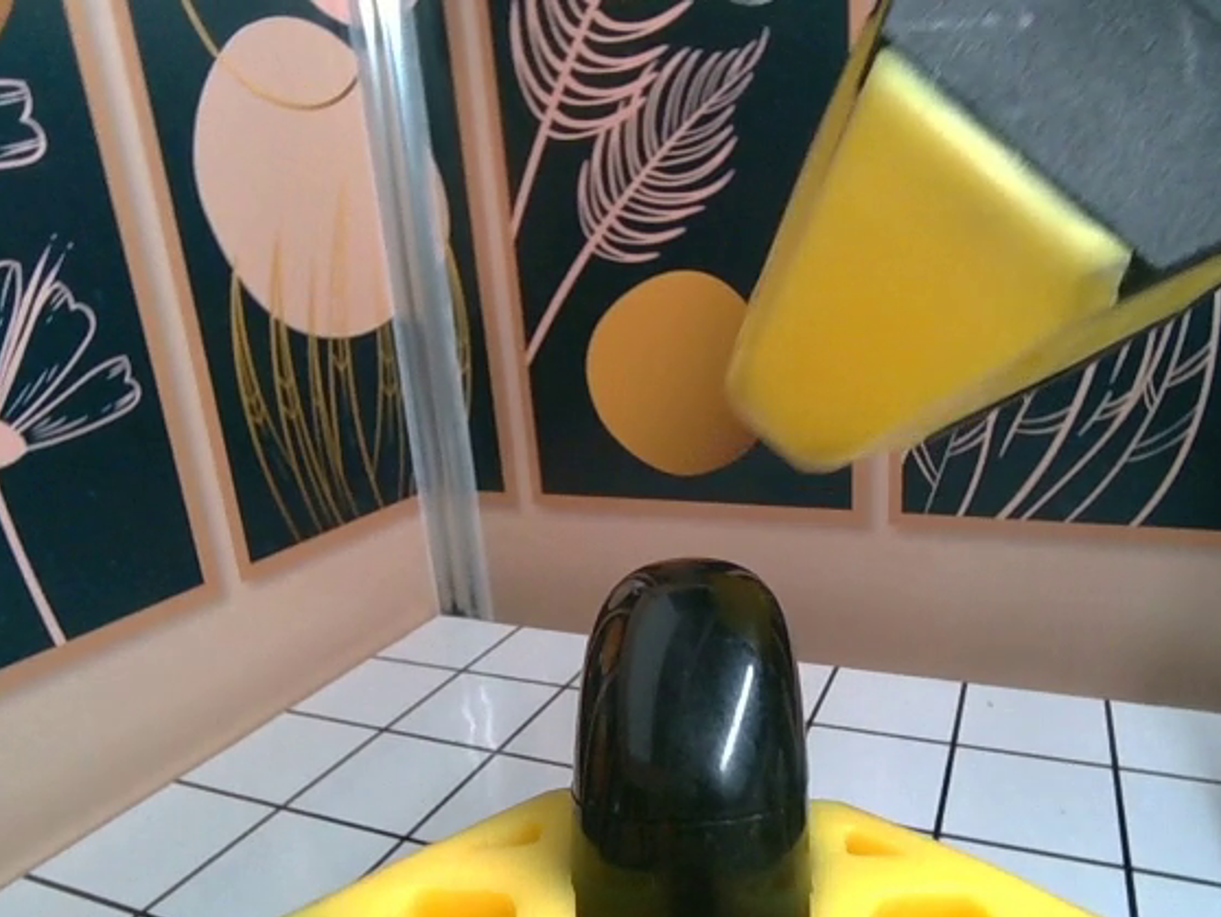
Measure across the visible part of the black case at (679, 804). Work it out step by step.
Physical size ≈ 1.9 cm
Edges: (574, 804), (808, 804)
Apparent size = 808 - 574 = 234 px
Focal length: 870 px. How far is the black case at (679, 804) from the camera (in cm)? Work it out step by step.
Distance = focal length · physical size / apparent size = 870 · 1.9 / 234 = 7.1 cm
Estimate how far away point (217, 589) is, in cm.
65.6
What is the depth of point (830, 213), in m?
0.089
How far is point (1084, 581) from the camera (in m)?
0.686
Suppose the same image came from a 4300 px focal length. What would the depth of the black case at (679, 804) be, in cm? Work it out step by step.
Distance = focal length · physical size / apparent size = 4300 · 1.9 / 234 = 34.9 cm
